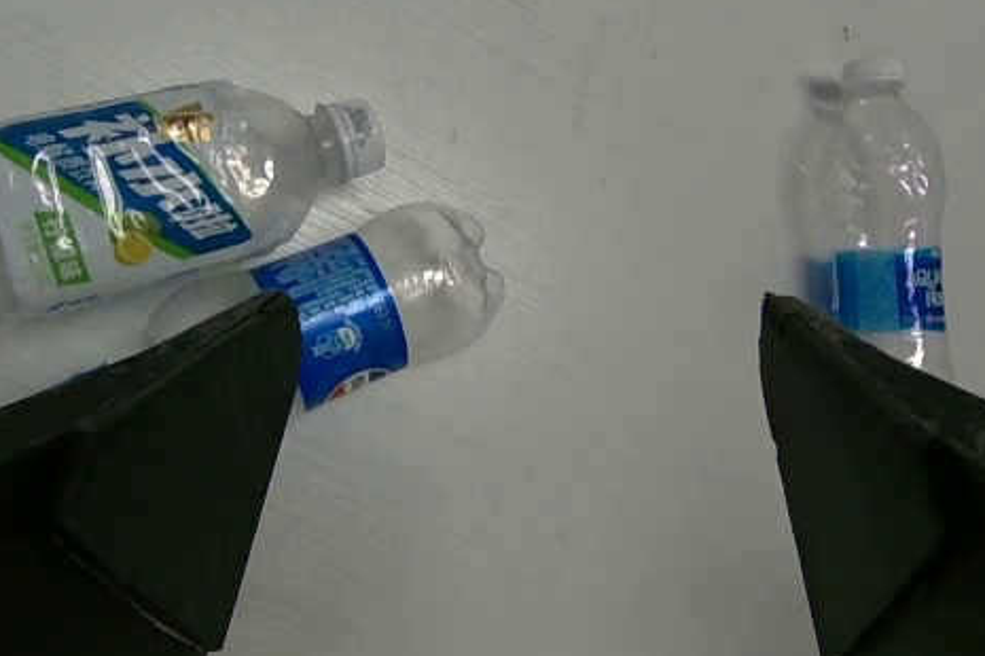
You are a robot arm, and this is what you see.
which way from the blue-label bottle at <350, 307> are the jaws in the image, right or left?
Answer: Right.
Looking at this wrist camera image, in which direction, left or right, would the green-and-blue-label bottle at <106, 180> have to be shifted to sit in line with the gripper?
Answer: Right.
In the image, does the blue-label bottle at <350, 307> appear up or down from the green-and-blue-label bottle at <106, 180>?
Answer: Down.
